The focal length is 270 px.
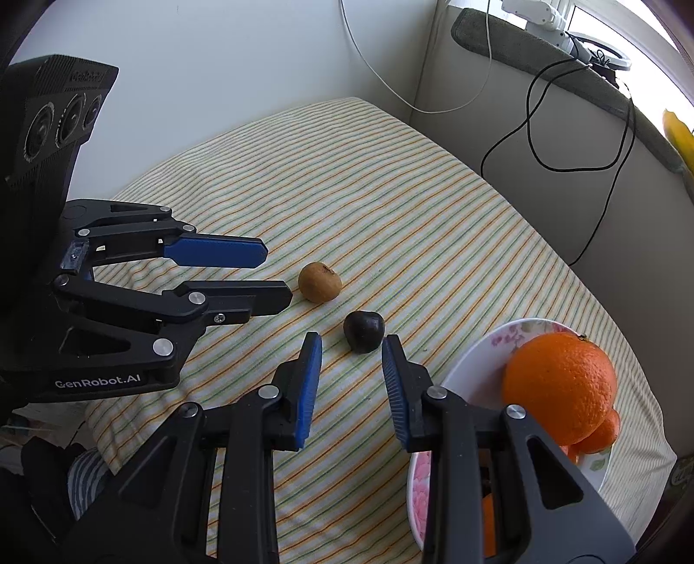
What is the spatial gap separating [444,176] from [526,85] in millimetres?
239

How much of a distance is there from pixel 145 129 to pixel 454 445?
35.8cm

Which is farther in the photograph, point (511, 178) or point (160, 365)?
point (511, 178)

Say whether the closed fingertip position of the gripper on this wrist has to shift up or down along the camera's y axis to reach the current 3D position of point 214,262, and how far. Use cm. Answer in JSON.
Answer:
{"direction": "up", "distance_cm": 4.3}

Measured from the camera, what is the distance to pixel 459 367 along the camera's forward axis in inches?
4.83

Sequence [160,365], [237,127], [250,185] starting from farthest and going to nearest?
[237,127], [250,185], [160,365]

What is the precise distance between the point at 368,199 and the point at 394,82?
0.320m

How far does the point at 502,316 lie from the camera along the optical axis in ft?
0.572

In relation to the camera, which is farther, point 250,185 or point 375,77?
point 375,77

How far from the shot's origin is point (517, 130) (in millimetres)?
305

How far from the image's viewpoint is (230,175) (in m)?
0.230

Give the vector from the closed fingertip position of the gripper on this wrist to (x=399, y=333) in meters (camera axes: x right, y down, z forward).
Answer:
(0.032, 0.001, 0.036)

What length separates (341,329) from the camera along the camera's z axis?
16.4 cm

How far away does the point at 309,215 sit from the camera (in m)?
0.208

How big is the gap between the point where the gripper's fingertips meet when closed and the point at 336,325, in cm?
3.7

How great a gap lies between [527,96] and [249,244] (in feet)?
1.343

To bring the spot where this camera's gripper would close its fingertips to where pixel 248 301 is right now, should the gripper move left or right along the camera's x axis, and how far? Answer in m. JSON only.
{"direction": "left", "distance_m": 0.044}

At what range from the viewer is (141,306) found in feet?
0.231

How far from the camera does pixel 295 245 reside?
0.193 meters

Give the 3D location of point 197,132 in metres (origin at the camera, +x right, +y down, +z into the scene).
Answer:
(-0.183, -0.172, 0.252)

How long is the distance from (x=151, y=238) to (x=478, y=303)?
0.213 m

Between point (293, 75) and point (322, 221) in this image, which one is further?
point (293, 75)

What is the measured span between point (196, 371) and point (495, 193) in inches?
12.11

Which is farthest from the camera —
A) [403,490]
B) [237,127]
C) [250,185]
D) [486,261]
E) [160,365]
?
[237,127]

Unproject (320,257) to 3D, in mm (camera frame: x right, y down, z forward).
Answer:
(-20, -12, 189)

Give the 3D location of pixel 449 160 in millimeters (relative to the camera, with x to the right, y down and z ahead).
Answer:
(113, -127, 264)

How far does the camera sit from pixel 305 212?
8.24 inches
